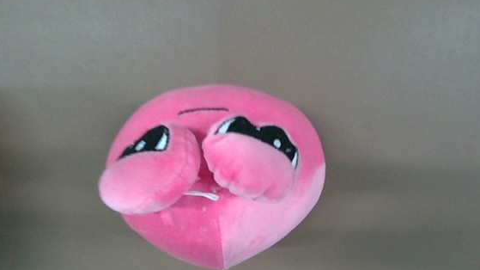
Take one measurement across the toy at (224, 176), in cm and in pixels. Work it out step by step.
True span ~ 15.1 cm
Endpoints: (139, 108), (291, 230)
Span in pixels = sqrt((291 - 139)**2 + (230 - 108)**2) = 195 px
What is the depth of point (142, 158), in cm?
17.9
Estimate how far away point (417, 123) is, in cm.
34.5
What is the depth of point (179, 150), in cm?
18.2
